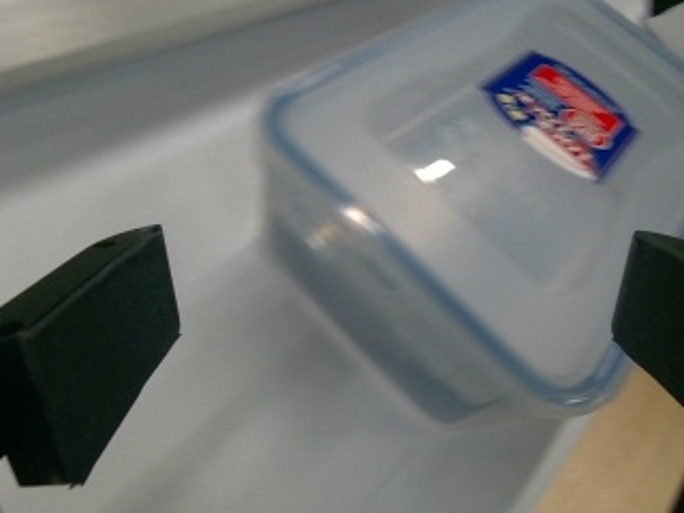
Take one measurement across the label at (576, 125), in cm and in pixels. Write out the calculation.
Actual size ≈ 4.9 cm
Edge pixels: (505, 72), (618, 156)
Apparent size = sqrt((618 - 505)^2 + (156 - 72)^2) = 141 px
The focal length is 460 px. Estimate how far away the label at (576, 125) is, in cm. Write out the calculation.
Depth = focal length * actual size / apparent size = 460 * 4.9 / 141 = 16.0 cm
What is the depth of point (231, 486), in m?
0.142
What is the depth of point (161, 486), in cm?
13.6
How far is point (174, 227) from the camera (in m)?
0.180
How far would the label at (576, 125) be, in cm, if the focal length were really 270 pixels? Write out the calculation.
Depth = focal length * actual size / apparent size = 270 * 4.9 / 141 = 9.4 cm
